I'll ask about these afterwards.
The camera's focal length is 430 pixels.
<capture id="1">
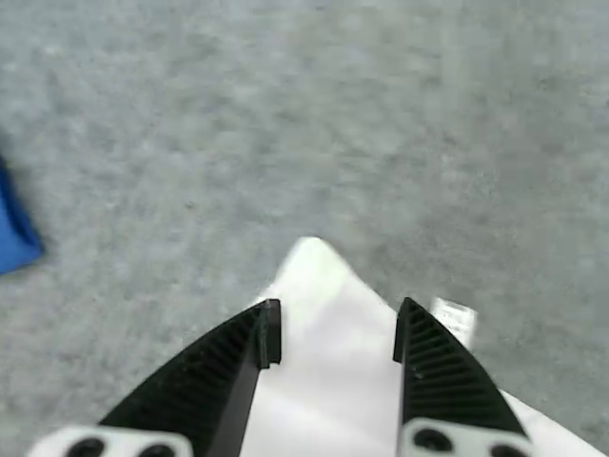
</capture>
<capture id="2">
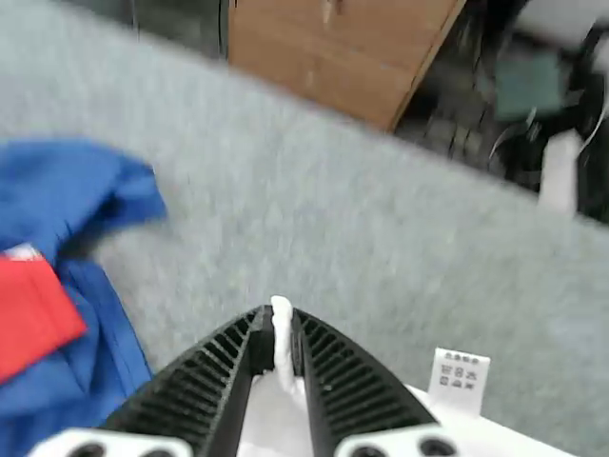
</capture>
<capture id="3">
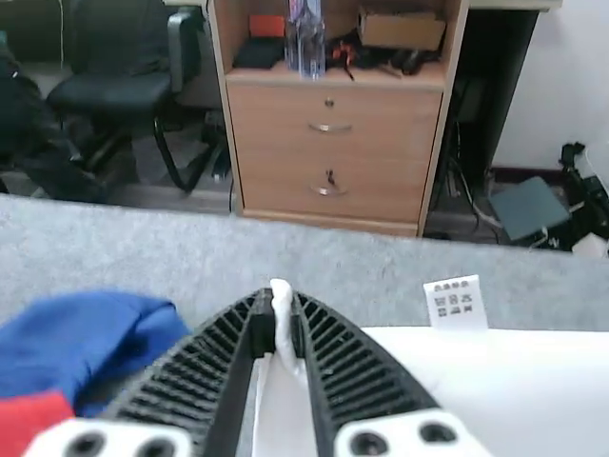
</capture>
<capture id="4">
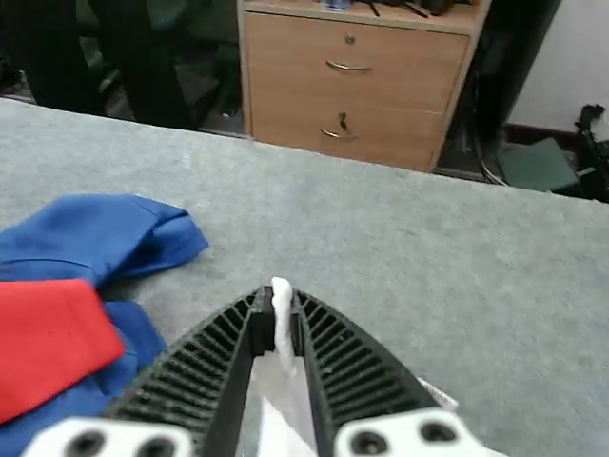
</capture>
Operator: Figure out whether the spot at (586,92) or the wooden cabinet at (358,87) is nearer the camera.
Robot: the wooden cabinet at (358,87)
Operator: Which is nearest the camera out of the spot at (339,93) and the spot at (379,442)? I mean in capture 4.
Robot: the spot at (379,442)
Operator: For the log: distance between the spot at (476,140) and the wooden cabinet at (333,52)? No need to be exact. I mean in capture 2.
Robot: 487 mm
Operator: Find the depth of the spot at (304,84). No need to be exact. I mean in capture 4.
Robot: 1147 mm
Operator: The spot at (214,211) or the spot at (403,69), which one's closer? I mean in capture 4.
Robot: the spot at (214,211)
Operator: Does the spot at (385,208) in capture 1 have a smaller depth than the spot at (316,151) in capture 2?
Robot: yes
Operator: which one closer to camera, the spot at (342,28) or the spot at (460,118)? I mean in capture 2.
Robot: the spot at (342,28)
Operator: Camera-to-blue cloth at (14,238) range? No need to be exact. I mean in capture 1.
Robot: 124 mm
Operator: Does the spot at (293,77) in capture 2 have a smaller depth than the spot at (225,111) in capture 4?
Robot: yes
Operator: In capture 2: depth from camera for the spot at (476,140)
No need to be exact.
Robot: 1241 mm
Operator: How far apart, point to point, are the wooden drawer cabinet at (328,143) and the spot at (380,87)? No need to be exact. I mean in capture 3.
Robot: 196 mm
